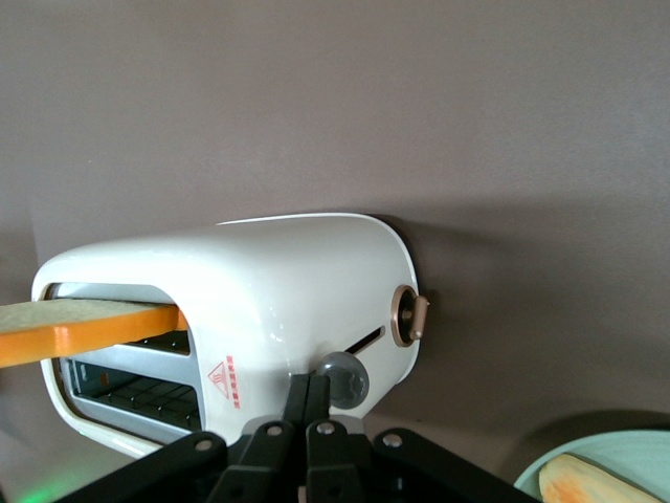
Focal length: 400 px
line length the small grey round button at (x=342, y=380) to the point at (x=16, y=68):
67 centimeters
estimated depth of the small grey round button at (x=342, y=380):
17 centimeters
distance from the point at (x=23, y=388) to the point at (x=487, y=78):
84 centimeters
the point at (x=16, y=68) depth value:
56 centimeters
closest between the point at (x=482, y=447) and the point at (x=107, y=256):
The point at (x=107, y=256)
